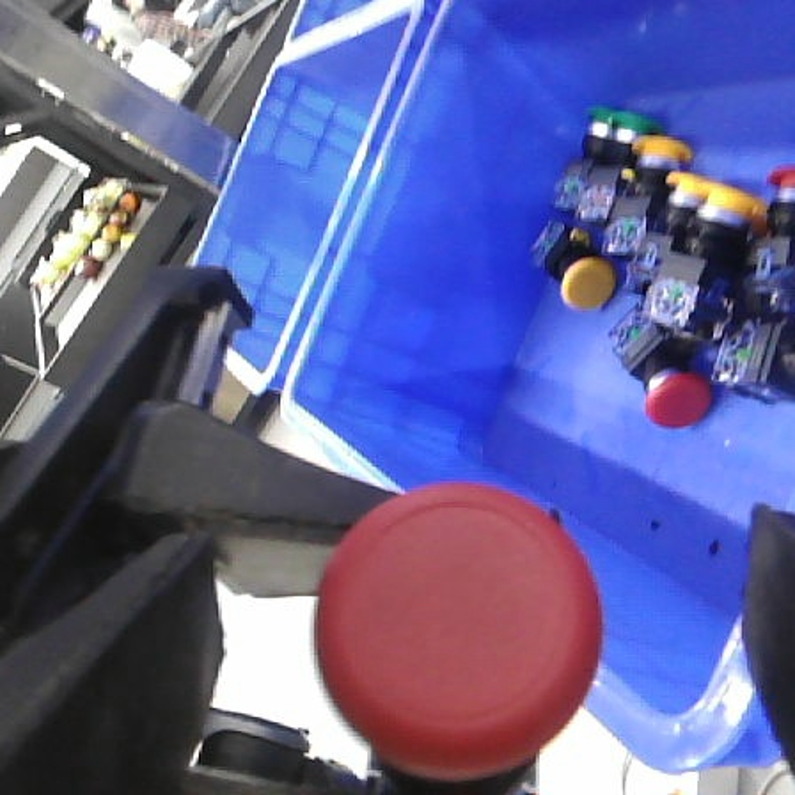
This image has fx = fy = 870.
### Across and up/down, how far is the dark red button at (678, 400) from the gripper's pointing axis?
right 114 millimetres / down 126 millimetres

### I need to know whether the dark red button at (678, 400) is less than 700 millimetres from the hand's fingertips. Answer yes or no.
yes

